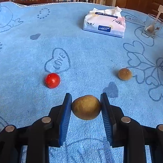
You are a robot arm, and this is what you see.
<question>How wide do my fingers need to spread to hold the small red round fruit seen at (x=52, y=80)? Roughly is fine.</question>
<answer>3cm</answer>
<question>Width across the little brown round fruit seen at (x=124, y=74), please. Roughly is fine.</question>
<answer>3cm</answer>
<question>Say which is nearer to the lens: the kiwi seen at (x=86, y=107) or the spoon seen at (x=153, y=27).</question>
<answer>The kiwi</answer>
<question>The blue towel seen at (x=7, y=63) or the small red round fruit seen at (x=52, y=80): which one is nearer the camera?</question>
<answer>The small red round fruit</answer>
